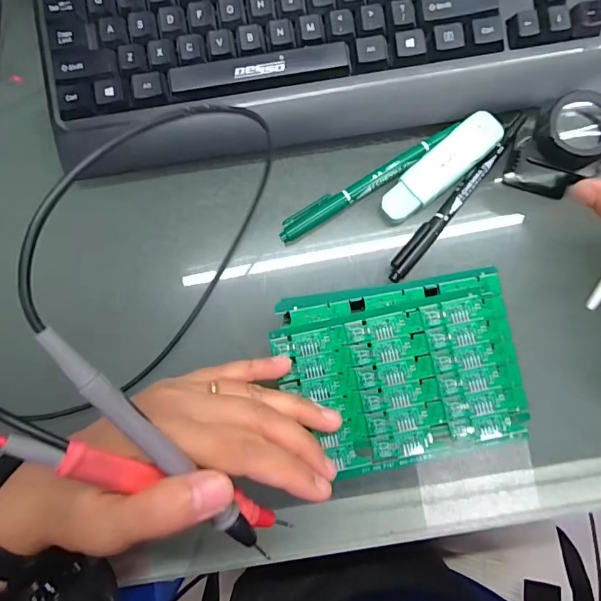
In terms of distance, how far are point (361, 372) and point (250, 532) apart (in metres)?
0.10

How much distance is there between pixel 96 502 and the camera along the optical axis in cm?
17.1

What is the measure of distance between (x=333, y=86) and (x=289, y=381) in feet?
0.61

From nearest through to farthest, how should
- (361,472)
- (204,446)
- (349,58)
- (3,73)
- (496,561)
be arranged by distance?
(204,446)
(361,472)
(349,58)
(3,73)
(496,561)

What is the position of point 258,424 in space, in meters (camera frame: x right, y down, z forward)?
(-0.020, 0.060, 0.203)

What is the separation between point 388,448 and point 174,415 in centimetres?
11.8

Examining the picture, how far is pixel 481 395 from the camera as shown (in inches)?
9.30

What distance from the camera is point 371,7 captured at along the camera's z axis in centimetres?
26.7

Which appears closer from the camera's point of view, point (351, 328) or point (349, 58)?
point (351, 328)

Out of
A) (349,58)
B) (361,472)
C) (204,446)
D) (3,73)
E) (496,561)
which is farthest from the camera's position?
(496,561)

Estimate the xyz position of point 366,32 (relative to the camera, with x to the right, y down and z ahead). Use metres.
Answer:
(0.041, -0.166, 0.267)

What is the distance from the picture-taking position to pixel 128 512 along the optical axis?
0.537ft

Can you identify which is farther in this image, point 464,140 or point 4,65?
point 4,65

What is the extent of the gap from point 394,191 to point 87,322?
222 mm

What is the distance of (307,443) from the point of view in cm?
21.2

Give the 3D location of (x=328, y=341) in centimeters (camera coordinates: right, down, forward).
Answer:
(1.6, 2.4, 24.4)

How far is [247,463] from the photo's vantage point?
0.603 feet

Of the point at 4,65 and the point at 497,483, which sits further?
the point at 4,65

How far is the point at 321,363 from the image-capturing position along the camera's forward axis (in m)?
0.24

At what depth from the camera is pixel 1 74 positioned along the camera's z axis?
1.033 feet

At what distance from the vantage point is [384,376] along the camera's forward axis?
0.24 m

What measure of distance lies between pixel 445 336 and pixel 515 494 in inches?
4.63

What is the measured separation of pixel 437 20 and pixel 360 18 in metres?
0.05
